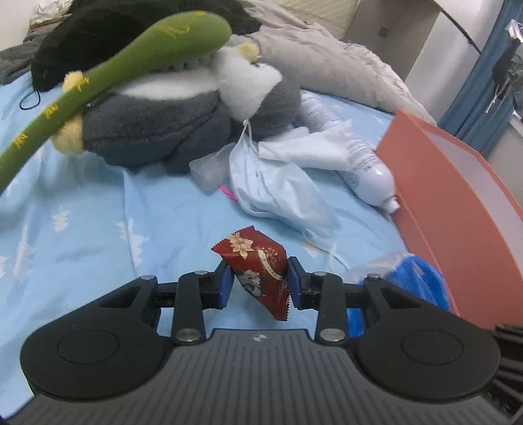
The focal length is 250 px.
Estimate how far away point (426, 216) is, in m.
0.252
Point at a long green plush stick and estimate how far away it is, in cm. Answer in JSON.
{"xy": [182, 37], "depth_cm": 18.9}
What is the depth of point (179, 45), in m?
0.192
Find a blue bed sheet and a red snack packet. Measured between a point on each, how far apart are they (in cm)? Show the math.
Blue bed sheet: at (84, 226), depth ≈ 17.5 cm
Red snack packet: at (257, 259), depth ≈ 13.4 cm
Offset in the image plane ≈ 15.5 cm
Depth offset = 17.5 − 13.4 = 4.1 cm
Total distance = √(offset in the image plane² + depth offset²) = √(15.5² + 4.1²) = 16.0 cm
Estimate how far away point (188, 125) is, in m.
0.226
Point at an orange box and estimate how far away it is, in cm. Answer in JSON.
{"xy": [458, 217], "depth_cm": 20.5}
